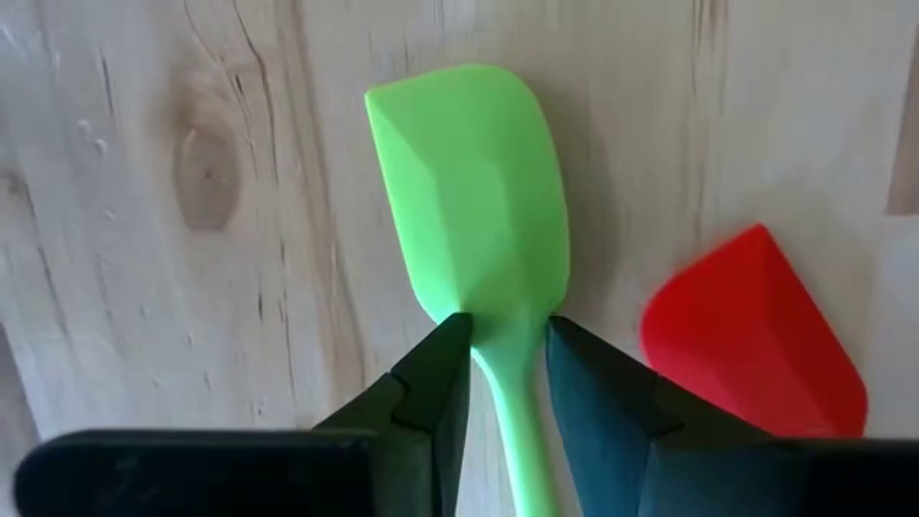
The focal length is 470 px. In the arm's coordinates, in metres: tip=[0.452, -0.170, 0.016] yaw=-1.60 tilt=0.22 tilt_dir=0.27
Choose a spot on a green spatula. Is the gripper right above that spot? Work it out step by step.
Green spatula: pixel (474, 194)
Where the gripper would land: (505, 343)
Error right in the picture ~ -0.007 m
Error up in the picture ~ 0.035 m
Picture right, in the arm's axes = (cos(yaw), sin(yaw)) = (cos(-1.60), sin(-1.60)) = (-0.029, -1.000)
Picture up, in the arm's axes = (-sin(yaw), cos(yaw)) = (1.000, -0.029)
Move = error right * picture right + error up * picture up = -0.007 * (-0.029, -1.000) + 0.035 * (1.000, -0.029) = (0.035, 0.006) m
Target = tip + move = (0.452, -0.170) + (0.035, 0.006) = (0.487, -0.164) m
Distance to move = sqrt(0.035**2 + 0.006**2) = 0.036 m
Lined up (within 0.02 m)? 0.036 >= 0.02, so no
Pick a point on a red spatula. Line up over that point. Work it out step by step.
Red spatula: pixel (754, 338)
Where the gripper would land: (505, 343)
Error right in the picture ~ 0.055 m
Error up in the picture ~ 0.003 m
Picture right, in the arm's axes = (cos(yaw), sin(yaw)) = (cos(-1.60), sin(-1.60)) = (-0.029, -1.000)
Picture up, in the arm's axes = (-sin(yaw), cos(yaw)) = (1.000, -0.029)
Move = error right * picture right + error up * picture up = 0.055 * (-0.029, -1.000) + 0.003 * (1.000, -0.029) = (0.001, -0.055) m
Target = tip + move = (0.452, -0.170) + (0.001, -0.055) = (0.453, -0.225) m
Distance to move = sqrt(0.001**2 + (-0.055)**2) = 0.055 m
Lined up to begin with (within 0.02 m)? 0.055 >= 0.02, so no
